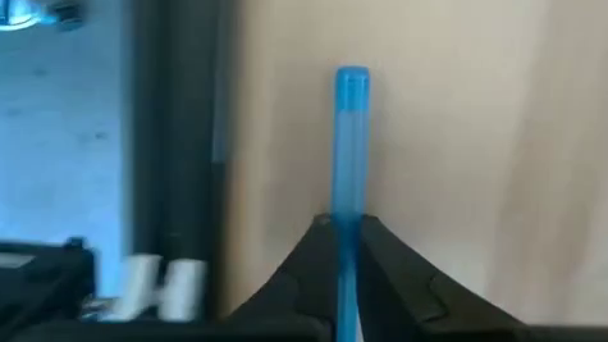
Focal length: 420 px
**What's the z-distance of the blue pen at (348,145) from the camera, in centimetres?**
9.6cm

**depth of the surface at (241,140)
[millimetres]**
96mm

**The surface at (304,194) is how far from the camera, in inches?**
3.9in

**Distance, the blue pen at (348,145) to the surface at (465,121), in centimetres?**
2.8cm

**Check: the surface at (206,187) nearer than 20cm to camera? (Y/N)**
Y

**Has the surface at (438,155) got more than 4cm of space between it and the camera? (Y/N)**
Y

